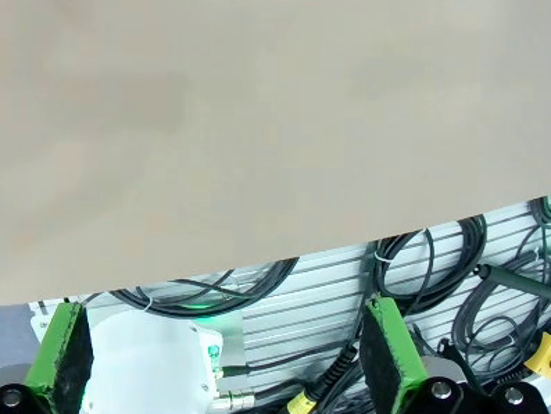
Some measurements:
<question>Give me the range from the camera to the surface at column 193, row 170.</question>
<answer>About 31.2 cm</answer>
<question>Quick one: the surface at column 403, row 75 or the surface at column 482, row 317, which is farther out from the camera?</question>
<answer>The surface at column 482, row 317</answer>
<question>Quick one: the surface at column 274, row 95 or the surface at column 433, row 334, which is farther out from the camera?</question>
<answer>The surface at column 433, row 334</answer>
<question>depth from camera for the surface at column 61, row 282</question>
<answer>About 33.2 cm</answer>
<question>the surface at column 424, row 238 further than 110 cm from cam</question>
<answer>Nope</answer>
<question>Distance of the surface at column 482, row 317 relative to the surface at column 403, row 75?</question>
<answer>About 59.5 cm</answer>
